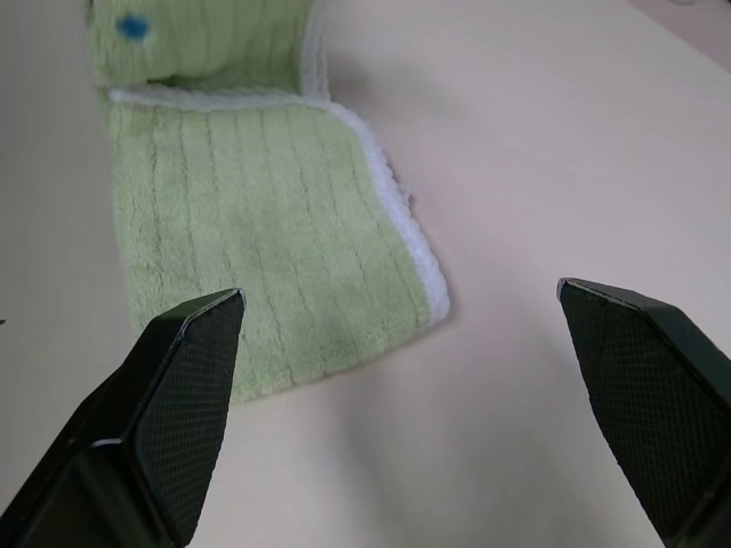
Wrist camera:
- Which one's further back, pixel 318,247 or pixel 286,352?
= pixel 318,247
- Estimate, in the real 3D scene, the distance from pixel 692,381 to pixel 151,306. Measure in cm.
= 16.8
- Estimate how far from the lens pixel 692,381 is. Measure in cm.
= 6.2
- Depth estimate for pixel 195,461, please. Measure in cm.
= 7.1
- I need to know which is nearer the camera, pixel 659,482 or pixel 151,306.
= pixel 659,482
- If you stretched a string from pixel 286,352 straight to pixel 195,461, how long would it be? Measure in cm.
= 9.8
